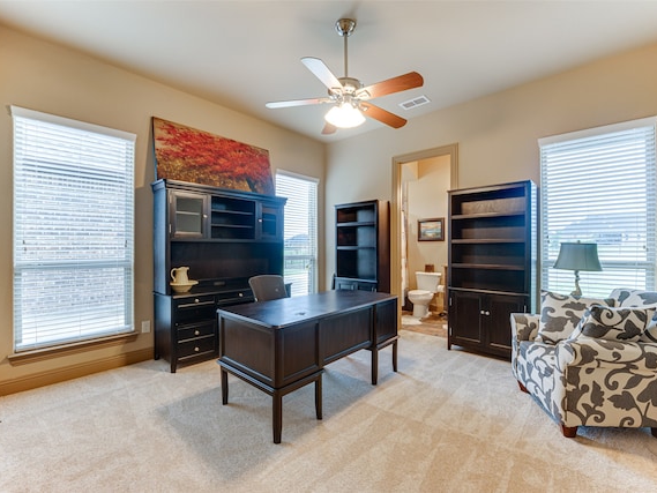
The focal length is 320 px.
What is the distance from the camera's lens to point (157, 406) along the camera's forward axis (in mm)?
2514

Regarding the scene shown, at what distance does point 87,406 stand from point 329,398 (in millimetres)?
1877

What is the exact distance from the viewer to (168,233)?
3311 mm

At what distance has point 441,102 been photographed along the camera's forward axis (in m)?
3.94

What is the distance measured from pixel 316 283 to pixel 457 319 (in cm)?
242

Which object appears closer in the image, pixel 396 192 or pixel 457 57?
pixel 457 57

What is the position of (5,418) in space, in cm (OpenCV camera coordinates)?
(-231, 123, 237)

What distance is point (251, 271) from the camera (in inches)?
170

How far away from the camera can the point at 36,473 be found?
1.81 m

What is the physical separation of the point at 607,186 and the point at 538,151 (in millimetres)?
740

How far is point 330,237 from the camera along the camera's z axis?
17.9ft

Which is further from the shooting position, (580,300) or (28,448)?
(580,300)

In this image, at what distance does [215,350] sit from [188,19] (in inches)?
123

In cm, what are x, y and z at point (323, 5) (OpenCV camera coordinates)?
(-3, -182, 240)

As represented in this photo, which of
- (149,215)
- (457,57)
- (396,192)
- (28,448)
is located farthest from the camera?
(396,192)

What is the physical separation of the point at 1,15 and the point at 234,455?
12.3 feet

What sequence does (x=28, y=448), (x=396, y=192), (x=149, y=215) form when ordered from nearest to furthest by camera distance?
(x=28, y=448), (x=149, y=215), (x=396, y=192)

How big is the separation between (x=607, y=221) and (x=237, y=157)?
4.21 meters

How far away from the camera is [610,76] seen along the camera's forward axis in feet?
9.83

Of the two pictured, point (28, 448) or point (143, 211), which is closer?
point (28, 448)

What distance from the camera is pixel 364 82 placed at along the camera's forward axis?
3486 millimetres

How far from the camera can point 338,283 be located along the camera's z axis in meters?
4.91

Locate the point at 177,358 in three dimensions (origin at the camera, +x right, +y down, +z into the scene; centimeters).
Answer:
(-149, 111, 322)
